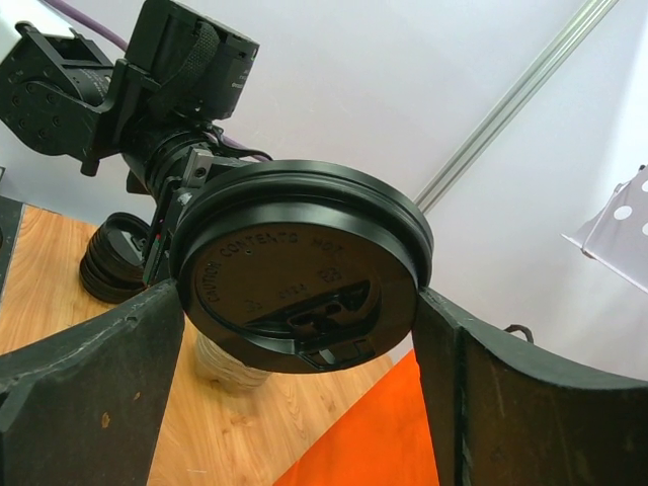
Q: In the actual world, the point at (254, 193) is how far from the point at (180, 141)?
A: 163 millimeters.
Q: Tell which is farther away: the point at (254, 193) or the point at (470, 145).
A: The point at (470, 145).
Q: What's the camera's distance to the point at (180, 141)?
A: 260 millimeters.
